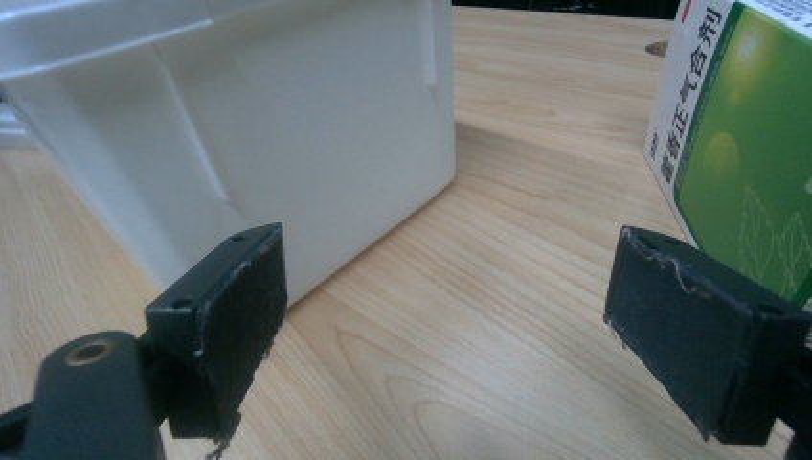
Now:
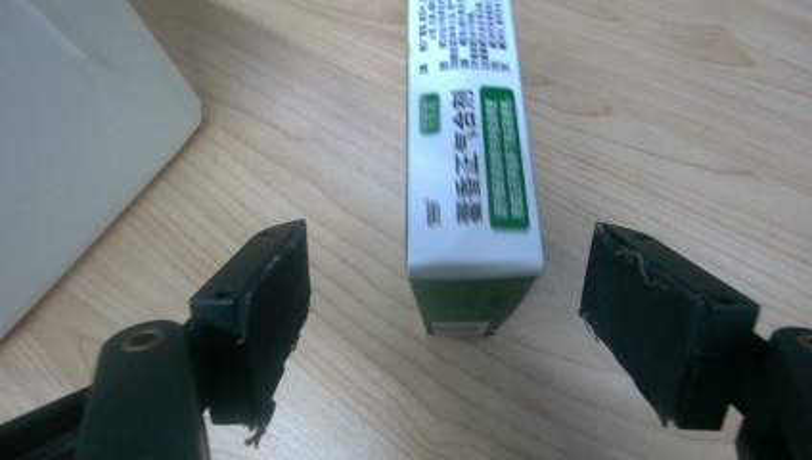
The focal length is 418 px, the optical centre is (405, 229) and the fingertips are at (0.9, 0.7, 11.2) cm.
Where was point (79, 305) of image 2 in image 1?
[338, 305]
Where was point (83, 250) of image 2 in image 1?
[343, 263]
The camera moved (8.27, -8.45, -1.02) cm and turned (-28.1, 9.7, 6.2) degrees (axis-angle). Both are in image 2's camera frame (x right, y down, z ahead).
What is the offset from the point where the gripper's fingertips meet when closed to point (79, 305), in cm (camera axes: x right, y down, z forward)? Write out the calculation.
In image 1: (338, 305)
Lens distortion: small
Without the rotation = (338, 305) rotated by (28.1, -9.7, -6.2) degrees = (256, 105)
Parallax in y = 105 - 305 = -200 px
Pixels from centre = 105 - 229 = -124 px
Depth = (focal length * move down - pixels from centre * move ahead) / parallax = (418 * (-8.45) - (-124) * (-1.02)) / (-200) = (-3532.1 - 126.48) / (-200) = -3658.58 / (-200) = 18.3 cm
Right of the camera = (x - centre x) * depth / focal length = (79 - 405) * 18.3 / 418 = -14.3 cm
Down from the camera = (y - centre y) * depth / focal length = (305 - 229) * 18.3 / 418 = 3.3 cm
Offset = (right, down, depth) - fingertips = (-14.3, 3.3, 18.3) - (0.9, 0.7, 11.2) = (-15.2, 2.6, 7.1) cm
Between the fingers? no
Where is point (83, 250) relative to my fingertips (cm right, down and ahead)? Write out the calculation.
In image 1: (343, 263)
Lens distortion: small
Without the rotation = (343, 263) rotated by (28.1, -9.7, -6.2) degrees = (251, 56)
Parallax in y = 56 - 250 = -194 px
Pixels from centre = 56 - 229 = -173 px
Depth = (focal length * move down - pixels from centre * move ahead) / parallax = (418 * (-8.45) - (-173) * (-1.02)) / (-194) = (-3532.1 - 176.46) / (-194) = -3708.56 / (-194) = 19.1 cm
Right of the camera ≈ -14.9 cm
Down from the camera ≈ 1.0 cm
Offset = (right, down, depth) - fingertips = (-14.9, 1.0, 19.1) - (0.9, 0.7, 11.2) = (-15.8, 0.3, 7.9) cm
Between the fingers? no
